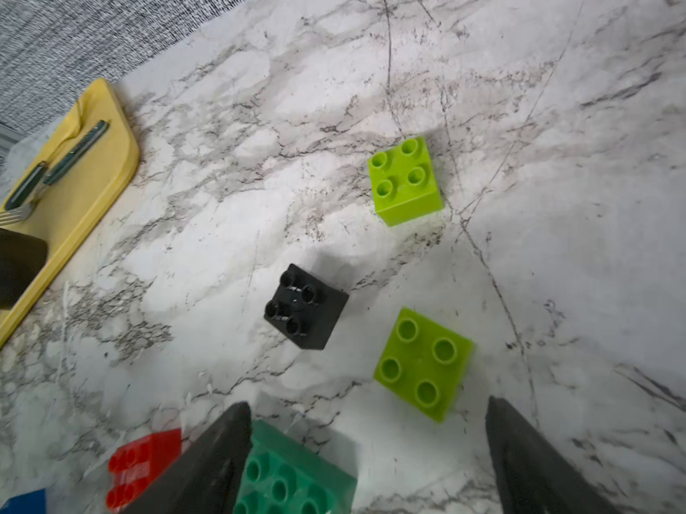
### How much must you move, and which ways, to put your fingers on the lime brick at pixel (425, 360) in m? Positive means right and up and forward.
[+0.022, +0.001, +0.024]

